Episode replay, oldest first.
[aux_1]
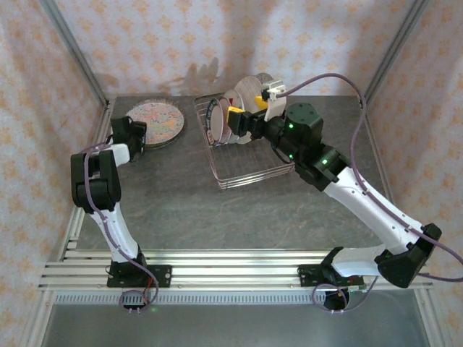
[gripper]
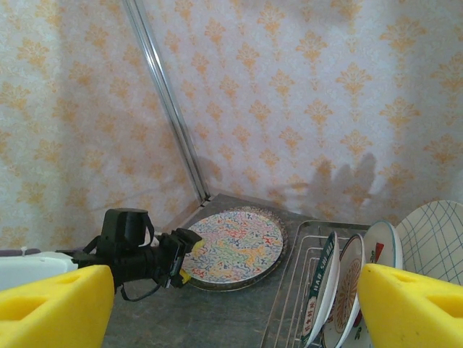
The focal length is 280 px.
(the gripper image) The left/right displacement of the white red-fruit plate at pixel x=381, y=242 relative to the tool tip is 21.6 cm right.
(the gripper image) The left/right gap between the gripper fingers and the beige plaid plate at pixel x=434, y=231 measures 27.6 cm right.
